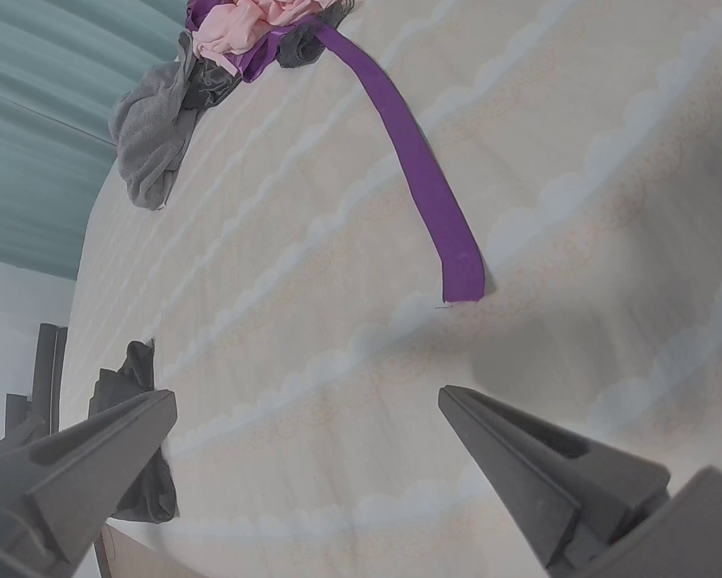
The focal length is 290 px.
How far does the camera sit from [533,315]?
109mm

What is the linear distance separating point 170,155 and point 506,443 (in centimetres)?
48.3

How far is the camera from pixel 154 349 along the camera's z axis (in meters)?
0.282

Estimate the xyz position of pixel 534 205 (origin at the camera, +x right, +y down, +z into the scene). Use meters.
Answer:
(0.074, -0.032, 0.113)

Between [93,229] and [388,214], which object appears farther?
[93,229]

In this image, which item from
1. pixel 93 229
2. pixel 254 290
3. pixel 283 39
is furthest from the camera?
pixel 93 229

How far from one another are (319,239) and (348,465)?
12.7 cm

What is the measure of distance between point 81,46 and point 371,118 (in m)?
1.676

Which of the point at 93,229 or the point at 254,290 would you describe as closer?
the point at 254,290

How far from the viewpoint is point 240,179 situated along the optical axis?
0.241 meters

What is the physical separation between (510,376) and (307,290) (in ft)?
0.377

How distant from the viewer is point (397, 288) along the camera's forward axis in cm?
14.3

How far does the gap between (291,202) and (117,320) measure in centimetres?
42.9

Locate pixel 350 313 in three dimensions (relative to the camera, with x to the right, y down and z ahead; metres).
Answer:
(-0.005, 0.013, 0.155)

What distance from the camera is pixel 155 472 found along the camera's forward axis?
226 millimetres

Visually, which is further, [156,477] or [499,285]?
[156,477]

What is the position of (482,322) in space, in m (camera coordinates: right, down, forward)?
(0.050, 0.014, 0.119)

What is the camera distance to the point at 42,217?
1231 millimetres

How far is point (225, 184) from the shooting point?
0.256m

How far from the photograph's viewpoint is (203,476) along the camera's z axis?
0.644ft

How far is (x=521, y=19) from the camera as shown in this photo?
0.118m

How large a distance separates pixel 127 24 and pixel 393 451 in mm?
1720

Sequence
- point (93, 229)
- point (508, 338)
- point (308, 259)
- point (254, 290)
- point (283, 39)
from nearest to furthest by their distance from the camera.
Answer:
1. point (508, 338)
2. point (308, 259)
3. point (254, 290)
4. point (283, 39)
5. point (93, 229)
